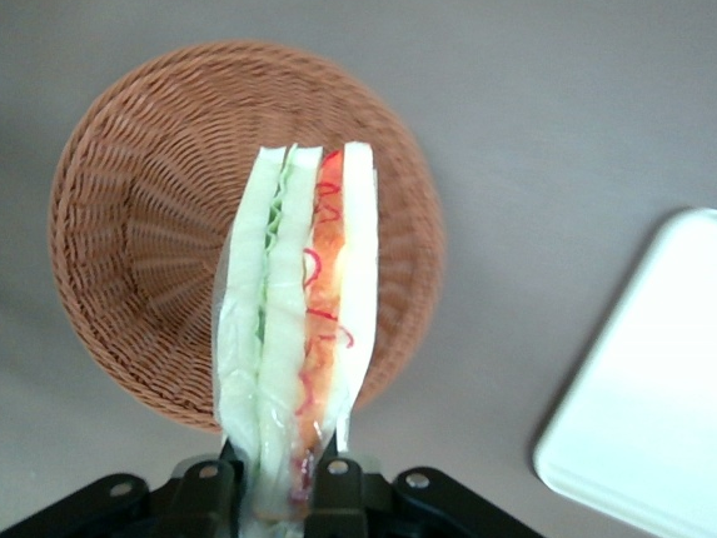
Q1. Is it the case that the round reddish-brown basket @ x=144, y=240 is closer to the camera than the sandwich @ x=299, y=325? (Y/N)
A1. N

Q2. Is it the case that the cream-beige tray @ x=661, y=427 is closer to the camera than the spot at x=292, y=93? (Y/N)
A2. N

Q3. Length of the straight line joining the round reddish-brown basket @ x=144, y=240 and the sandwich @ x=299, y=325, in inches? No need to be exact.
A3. 12 inches

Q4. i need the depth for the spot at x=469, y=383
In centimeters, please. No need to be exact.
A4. 42 centimeters

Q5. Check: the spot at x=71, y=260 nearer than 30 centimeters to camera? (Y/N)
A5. N

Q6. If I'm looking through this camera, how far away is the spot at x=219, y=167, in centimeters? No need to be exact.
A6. 39 centimeters

